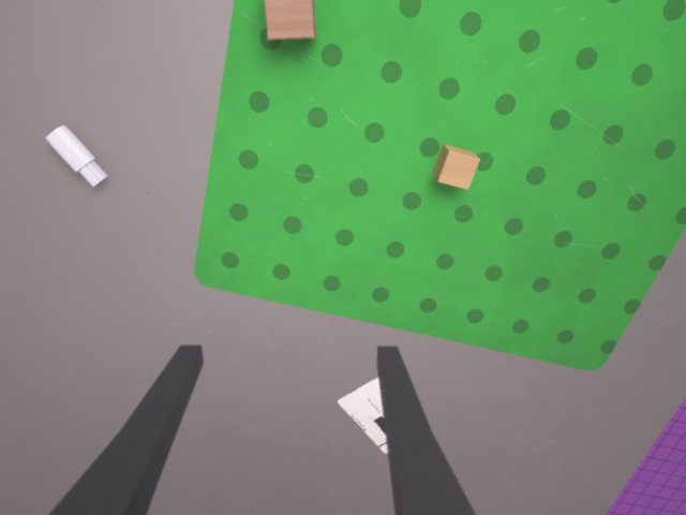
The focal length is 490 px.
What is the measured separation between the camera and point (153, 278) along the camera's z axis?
0.419m

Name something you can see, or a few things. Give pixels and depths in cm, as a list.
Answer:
- card (367, 411): 48.1 cm
- block (289, 19): 30.9 cm
- cube (456, 166): 35.5 cm
- plug (76, 155): 36.0 cm

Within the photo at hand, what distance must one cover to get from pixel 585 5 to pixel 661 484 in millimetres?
1991

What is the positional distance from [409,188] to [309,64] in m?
0.120

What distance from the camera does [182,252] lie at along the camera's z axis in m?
0.409

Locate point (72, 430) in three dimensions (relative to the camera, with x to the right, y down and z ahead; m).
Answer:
(-0.273, 0.174, 0.489)

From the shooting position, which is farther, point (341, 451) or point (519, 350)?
point (341, 451)

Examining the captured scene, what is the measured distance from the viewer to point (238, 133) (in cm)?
36.8

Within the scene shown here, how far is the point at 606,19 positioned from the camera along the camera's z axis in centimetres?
33.8

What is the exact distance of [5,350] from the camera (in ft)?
1.471

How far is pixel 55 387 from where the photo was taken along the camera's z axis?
467 mm

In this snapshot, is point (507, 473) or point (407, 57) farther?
point (507, 473)

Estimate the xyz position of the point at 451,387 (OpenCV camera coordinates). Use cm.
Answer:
(10.5, 12.6, 47.1)

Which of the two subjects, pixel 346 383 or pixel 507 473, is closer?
pixel 346 383

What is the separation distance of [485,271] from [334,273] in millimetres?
129

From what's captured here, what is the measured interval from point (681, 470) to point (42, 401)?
80.47 inches

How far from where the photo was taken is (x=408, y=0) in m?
0.332

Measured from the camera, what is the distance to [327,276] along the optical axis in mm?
419
